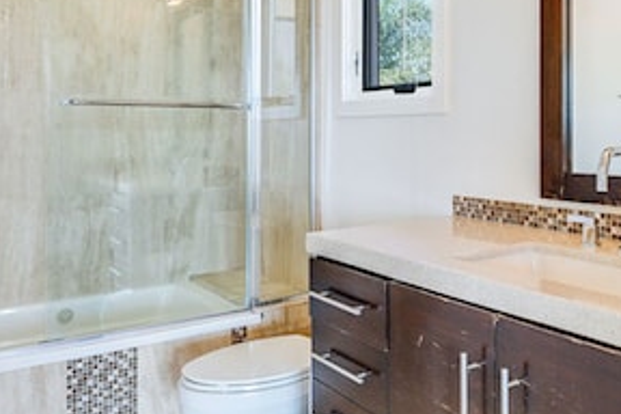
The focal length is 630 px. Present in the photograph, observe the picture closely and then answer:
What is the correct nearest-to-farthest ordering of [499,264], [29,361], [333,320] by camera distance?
[499,264], [333,320], [29,361]

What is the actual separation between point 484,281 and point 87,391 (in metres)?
1.75

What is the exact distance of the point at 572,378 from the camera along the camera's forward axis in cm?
109

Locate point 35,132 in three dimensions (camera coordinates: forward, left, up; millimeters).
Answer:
(2953, 1197, 347)

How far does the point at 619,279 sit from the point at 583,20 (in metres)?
0.70

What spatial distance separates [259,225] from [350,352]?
4.20 ft

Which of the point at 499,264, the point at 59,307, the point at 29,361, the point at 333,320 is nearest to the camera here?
the point at 499,264

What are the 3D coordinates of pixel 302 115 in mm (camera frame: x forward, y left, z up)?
(2866, 23, 425)

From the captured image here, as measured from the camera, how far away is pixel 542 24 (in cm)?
167

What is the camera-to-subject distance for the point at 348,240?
173 centimetres

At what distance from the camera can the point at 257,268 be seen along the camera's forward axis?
113 inches

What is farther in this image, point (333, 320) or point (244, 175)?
point (244, 175)

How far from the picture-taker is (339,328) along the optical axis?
5.74 ft

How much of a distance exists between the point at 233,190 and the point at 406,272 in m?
1.63

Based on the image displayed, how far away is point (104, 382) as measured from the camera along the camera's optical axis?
2517 mm

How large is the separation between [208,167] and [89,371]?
1.02m

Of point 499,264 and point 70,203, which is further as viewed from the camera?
point 70,203

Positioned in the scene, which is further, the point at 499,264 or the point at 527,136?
the point at 527,136

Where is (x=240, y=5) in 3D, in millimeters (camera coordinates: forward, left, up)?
(2857, 311, 929)

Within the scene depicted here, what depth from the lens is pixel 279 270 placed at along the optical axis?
291 centimetres

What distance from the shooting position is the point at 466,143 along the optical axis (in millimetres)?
2001

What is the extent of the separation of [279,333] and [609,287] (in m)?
1.72

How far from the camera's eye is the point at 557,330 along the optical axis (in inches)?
44.2
